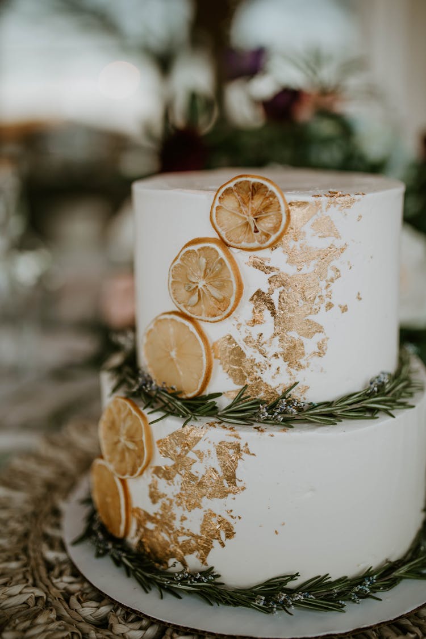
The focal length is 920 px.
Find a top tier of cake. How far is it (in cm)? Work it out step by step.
Pixel: (286, 281)
Opposite edges: (137, 228), (397, 320)
Size in pixels = sqrt((397 - 137)**2 + (320 - 228)**2) = 276 px
Real size ~ 15.6 cm
Distance from the camera = focal length * real size / size in pixels = 920 * 15.6 / 276 = 52.0 cm
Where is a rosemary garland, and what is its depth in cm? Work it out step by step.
Pixel: (255, 408)
Opposite edges: (115, 390), (411, 405)
Size in pixels = sqrt((411 - 115)**2 + (405 - 390)**2) = 296 px
Real size ~ 17.0 cm
Distance from the camera = focal length * real size / size in pixels = 920 * 17.0 / 296 = 52.8 cm
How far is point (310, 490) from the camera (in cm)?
51.4
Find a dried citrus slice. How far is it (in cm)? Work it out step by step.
Pixel: (125, 438)
Opposite edges: (118, 397), (132, 476)
Size in pixels = sqrt((132 - 118)**2 + (476 - 397)**2) = 80 px
Real size ~ 4.8 cm
Distance from the camera = focal length * real size / size in pixels = 920 * 4.8 / 80 = 55.2 cm
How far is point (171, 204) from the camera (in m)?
0.523
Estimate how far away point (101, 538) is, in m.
0.579
